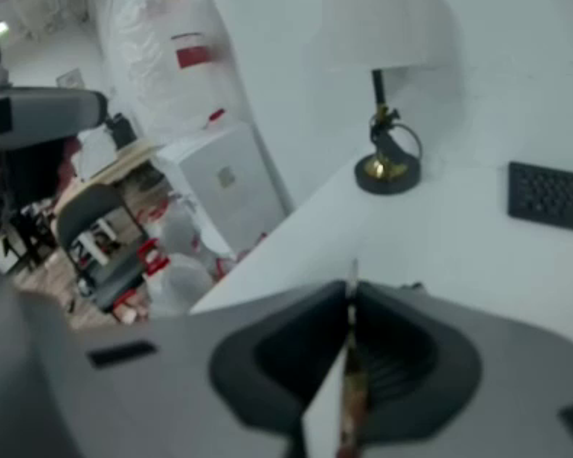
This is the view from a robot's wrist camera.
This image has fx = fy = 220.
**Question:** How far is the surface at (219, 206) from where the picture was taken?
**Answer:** It's roughly 0.769 metres from the lens.

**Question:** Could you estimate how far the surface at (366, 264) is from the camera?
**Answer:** That's 0.276 metres.

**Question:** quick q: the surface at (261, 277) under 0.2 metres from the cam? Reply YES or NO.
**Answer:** NO

